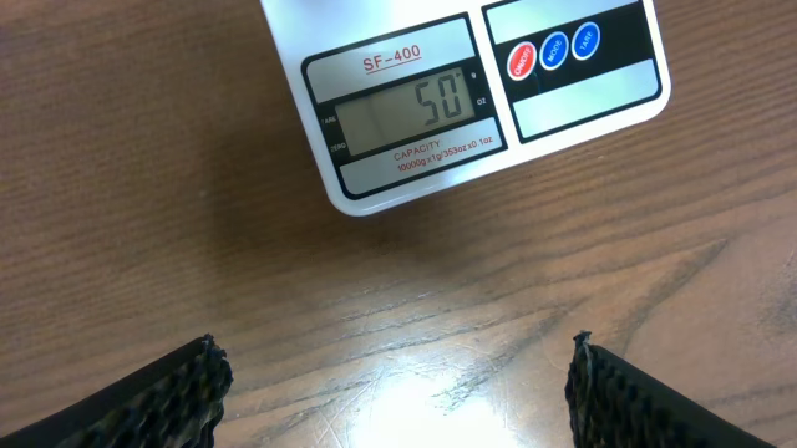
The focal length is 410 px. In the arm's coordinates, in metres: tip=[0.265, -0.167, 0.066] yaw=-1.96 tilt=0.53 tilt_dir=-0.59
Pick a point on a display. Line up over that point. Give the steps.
Display: pixel (425, 105)
Where the gripper would land: (378, 318)
Offset right in the image ≈ 0.016 m
Offset up in the image ≈ 0.083 m
Image right, in the arm's axes = (cos(yaw), sin(yaw)) = (cos(-1.96), sin(-1.96)) = (-0.379, -0.925)
Image up, in the arm's axes = (-sin(yaw), cos(yaw)) = (0.925, -0.379)
Move = offset right × image right + offset up × image up = 0.016 × (-0.379, -0.925) + 0.083 × (0.925, -0.379) = (0.071, -0.046) m
Goal = tip + move = (0.265, -0.167) + (0.071, -0.046) = (0.336, -0.213) m
Distance to move = √(0.071² + (-0.046)²) = 0.085 m
Lined up before the move (within 0.02 m)? 0.085 ≥ 0.02, so no
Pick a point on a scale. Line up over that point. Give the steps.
Scale: pixel (446, 88)
Where the gripper would land: (378, 318)
Offset right in the image ≈ 0.023 m
Offset up in the image ≈ 0.089 m
Image right, in the arm's axes = (cos(yaw), sin(yaw)) = (cos(-1.96), sin(-1.96)) = (-0.379, -0.925)
Image up, in the arm's axes = (-sin(yaw), cos(yaw)) = (0.925, -0.379)
Move = offset right × image right + offset up × image up = 0.023 × (-0.379, -0.925) + 0.089 × (0.925, -0.379) = (0.074, -0.055) m
Goal = tip + move = (0.265, -0.167) + (0.074, -0.055) = (0.339, -0.222) m
Distance to move = √(0.074² + (-0.055)²) = 0.092 m
Lined up before the move (within 0.02 m)? 0.092 ≥ 0.02, so no
